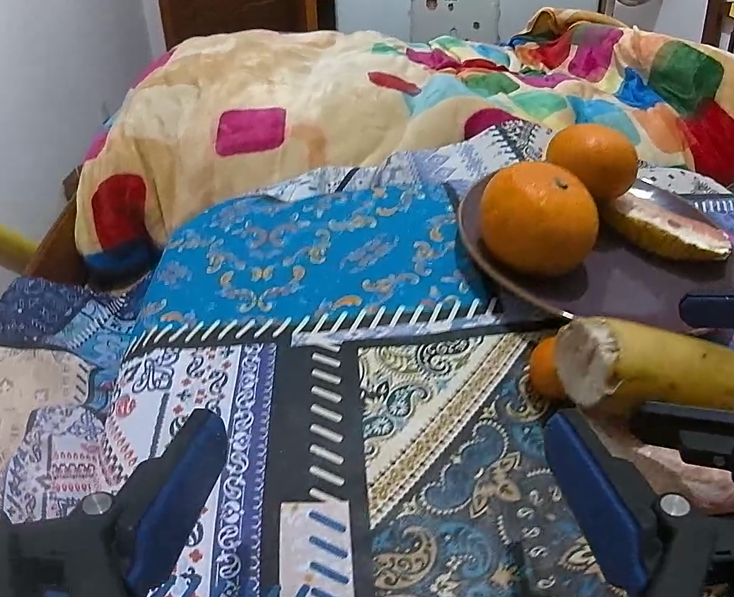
Q: Verify: point (x=195, y=28) has smaller depth from the camera than point (x=633, y=71). (Y/N)
A: N.
Q: How far back from the lens is point (x=308, y=429) (millimetres)?
A: 178 mm.
Q: In terms of distance from the camera, does point (x=103, y=122) exceed point (x=698, y=124)? (Y/N)
A: Y.
Q: I want to know how far point (x=267, y=300) is from the camera. In millimetres, please.
A: 244 mm.
Q: Depth to point (x=289, y=155), please. In millimetres, please.
A: 491 mm.
Q: What is the true 3D distance from point (x=289, y=155) to point (x=267, y=300) (millimetres)?
A: 302 mm.
